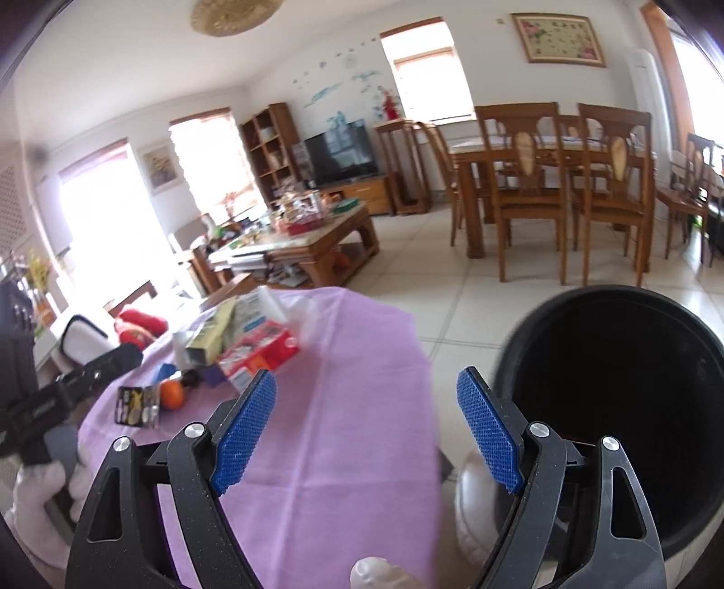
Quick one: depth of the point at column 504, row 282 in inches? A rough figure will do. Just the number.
60
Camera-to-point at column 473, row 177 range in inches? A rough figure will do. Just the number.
62
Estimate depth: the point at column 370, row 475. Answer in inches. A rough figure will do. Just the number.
6
